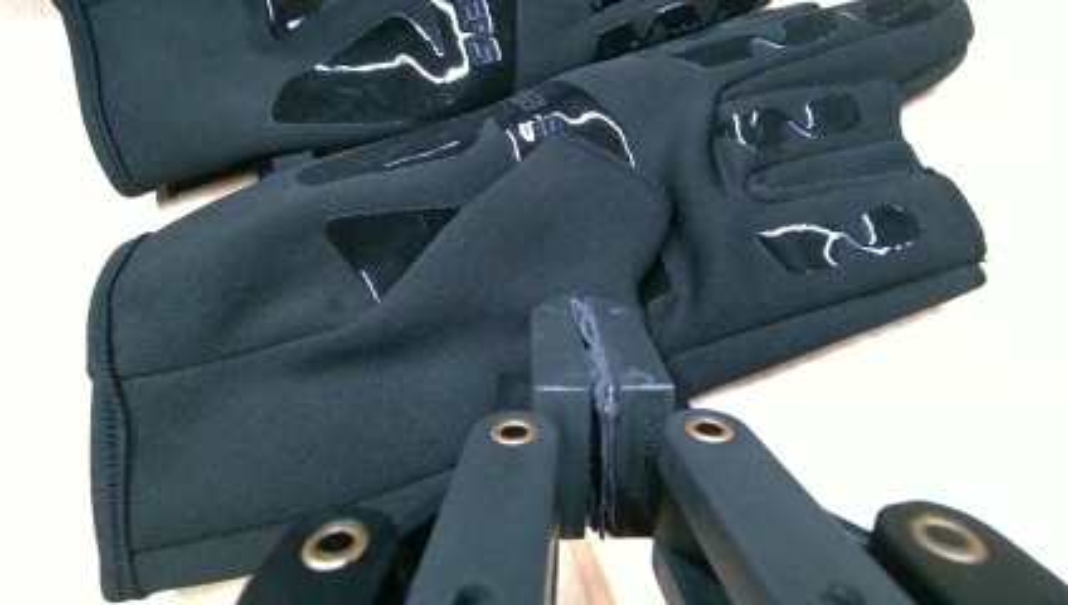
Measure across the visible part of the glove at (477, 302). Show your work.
Real size: about 20.7 cm
Opposite edges: (94, 431), (913, 156)
Apparent size = sqrt((913 - 94)^2 + (431 - 156)^2) = 864 px
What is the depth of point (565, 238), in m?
0.134
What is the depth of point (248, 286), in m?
0.122
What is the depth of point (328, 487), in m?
0.109
